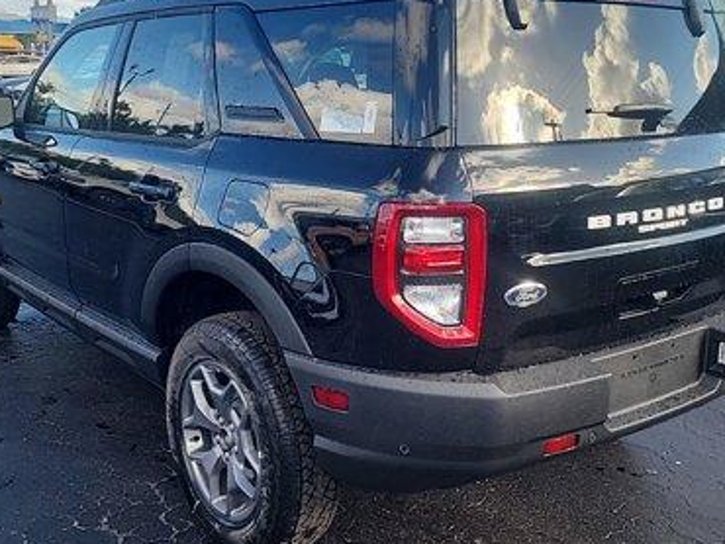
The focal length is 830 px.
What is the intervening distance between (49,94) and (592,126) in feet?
8.79

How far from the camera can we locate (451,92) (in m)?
2.28

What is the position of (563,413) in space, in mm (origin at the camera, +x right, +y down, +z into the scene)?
(558, 396, 2416)

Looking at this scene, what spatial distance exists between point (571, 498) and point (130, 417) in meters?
1.97

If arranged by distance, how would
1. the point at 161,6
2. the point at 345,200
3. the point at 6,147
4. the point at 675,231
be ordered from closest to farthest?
the point at 345,200 → the point at 675,231 → the point at 161,6 → the point at 6,147

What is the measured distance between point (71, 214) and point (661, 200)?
2.39 metres

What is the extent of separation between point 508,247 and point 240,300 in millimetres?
1001

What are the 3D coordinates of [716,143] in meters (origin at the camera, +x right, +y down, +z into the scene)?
(1.21, -0.45, 2.98)

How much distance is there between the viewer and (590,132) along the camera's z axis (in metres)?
2.58

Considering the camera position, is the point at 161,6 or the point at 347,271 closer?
the point at 347,271

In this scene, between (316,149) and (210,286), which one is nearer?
(316,149)

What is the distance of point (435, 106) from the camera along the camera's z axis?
7.44ft

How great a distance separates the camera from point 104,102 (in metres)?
3.49

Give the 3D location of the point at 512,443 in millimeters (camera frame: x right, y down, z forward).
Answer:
(404, 466, 2340)

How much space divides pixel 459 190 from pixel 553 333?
1.83 feet

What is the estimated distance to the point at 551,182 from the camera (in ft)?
7.73

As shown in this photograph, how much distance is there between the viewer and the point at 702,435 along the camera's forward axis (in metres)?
3.91

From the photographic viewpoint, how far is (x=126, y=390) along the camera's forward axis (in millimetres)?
4169

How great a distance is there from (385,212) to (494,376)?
0.56 m

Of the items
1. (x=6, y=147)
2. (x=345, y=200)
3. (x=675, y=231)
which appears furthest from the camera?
(x=6, y=147)

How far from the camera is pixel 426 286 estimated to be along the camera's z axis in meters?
2.24

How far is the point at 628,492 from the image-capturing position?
3391 millimetres

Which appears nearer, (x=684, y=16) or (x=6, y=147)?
(x=684, y=16)
